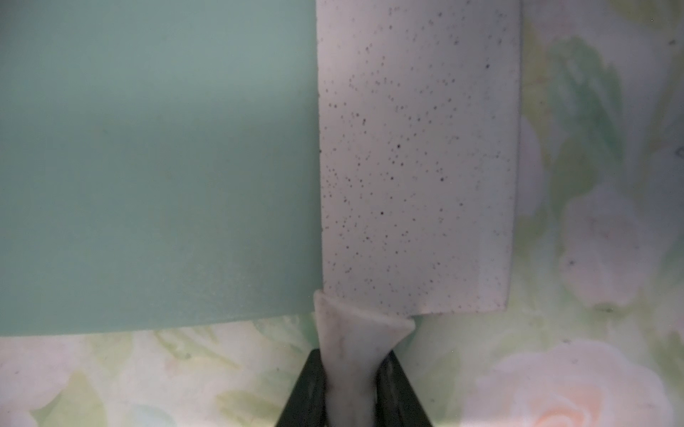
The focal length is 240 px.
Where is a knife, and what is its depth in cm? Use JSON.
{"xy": [418, 155], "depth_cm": 9.0}
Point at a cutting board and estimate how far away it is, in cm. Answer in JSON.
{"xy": [148, 148], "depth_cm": 8.7}
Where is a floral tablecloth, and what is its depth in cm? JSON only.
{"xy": [599, 228], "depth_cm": 9.1}
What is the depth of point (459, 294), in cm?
9.3
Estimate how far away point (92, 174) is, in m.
0.088
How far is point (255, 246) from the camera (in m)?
0.091
